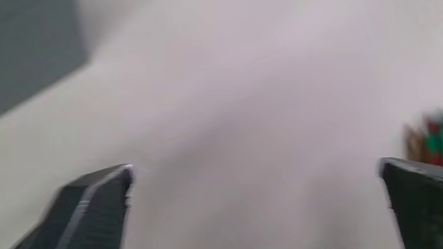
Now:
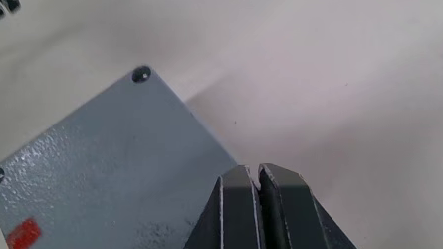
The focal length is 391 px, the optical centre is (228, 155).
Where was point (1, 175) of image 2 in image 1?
out of view
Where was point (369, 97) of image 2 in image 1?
out of view
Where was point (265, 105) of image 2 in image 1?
out of view
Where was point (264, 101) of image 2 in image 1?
out of view
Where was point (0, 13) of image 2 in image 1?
out of view
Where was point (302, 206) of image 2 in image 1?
on the gripper
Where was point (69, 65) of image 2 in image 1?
out of view
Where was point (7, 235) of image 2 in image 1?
out of view
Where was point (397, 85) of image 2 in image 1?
out of view
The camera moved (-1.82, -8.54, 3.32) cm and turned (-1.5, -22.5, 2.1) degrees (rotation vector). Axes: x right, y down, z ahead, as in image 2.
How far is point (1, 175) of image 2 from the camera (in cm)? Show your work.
Same point in image 1: out of view, so can't triangulate
Estimated depth ~ 13.2 cm
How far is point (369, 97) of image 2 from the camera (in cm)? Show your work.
Same point in image 1: out of view, so can't triangulate
Estimated depth ~ 17.2 cm
